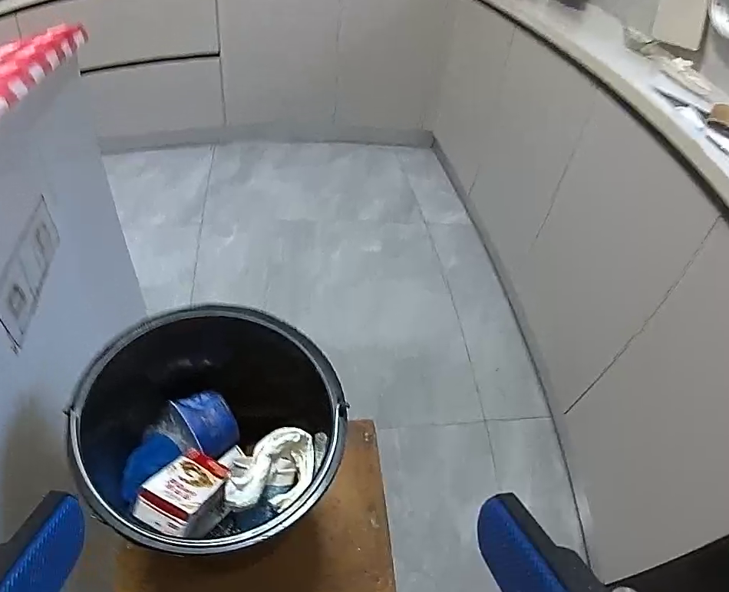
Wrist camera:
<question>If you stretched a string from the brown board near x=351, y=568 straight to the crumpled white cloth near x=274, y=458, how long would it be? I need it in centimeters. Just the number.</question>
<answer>20.5</answer>
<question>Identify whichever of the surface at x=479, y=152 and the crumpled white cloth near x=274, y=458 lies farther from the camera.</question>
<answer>surface at x=479, y=152</answer>
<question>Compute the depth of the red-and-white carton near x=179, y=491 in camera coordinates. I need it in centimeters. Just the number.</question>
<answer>35.9</answer>
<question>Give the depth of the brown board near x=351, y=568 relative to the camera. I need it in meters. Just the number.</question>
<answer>0.506</answer>
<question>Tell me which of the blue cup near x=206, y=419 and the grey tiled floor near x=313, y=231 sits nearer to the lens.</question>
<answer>blue cup</answer>
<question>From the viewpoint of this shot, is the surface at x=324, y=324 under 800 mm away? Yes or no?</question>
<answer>No.</answer>
